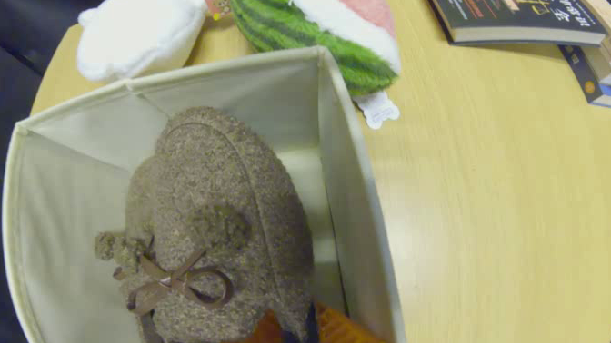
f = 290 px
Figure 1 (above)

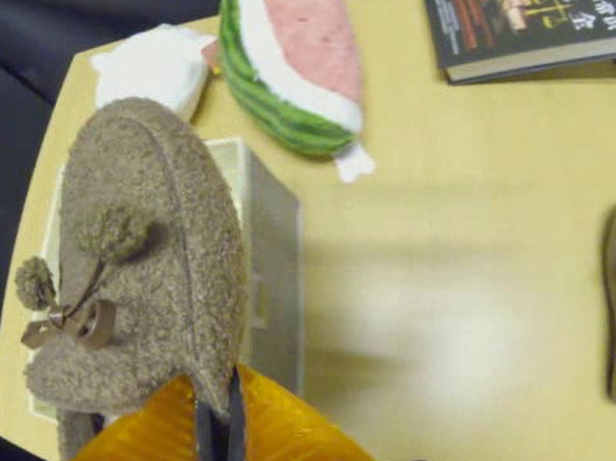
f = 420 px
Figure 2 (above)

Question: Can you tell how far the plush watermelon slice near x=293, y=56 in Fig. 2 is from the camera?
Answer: Looks like 14.4 in.

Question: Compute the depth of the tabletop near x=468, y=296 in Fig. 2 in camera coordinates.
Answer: Looks like 14.9 in.

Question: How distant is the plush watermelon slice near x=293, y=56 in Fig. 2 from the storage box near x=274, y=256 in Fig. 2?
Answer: It's about 8.5 in.

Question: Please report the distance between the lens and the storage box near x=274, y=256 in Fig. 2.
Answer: 13.3 in.

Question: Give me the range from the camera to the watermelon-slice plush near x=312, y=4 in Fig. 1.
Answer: Depth: 7.5 in.

